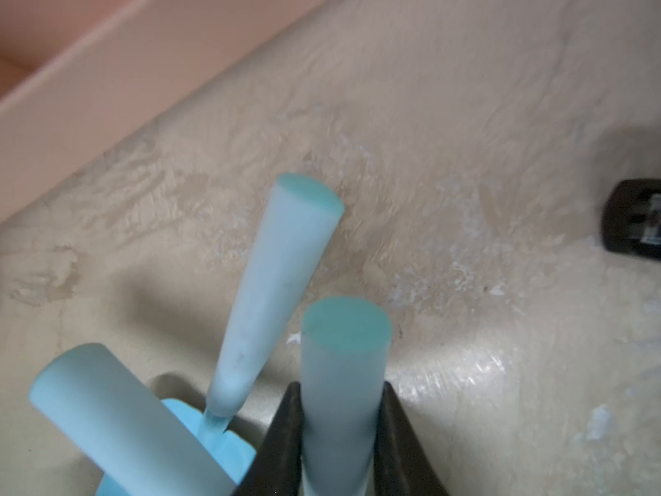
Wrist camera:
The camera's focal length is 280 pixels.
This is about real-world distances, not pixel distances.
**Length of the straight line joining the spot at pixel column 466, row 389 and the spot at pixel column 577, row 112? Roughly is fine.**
Approximately 12 centimeters

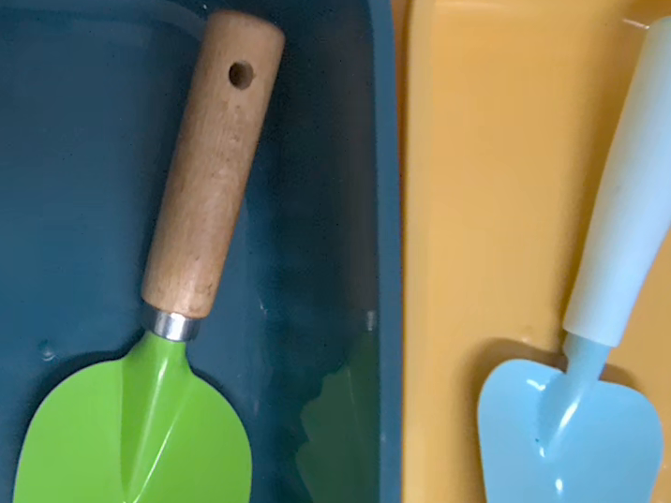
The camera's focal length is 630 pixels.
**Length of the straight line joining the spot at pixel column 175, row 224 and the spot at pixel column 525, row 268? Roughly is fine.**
Approximately 13 centimeters

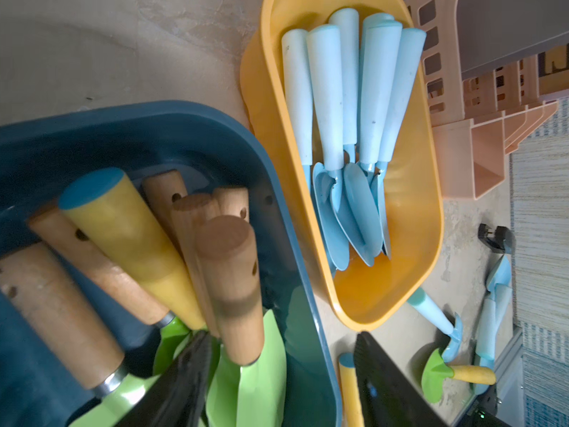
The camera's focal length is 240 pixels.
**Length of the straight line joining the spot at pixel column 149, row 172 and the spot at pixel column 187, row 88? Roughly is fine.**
Approximately 6 centimeters

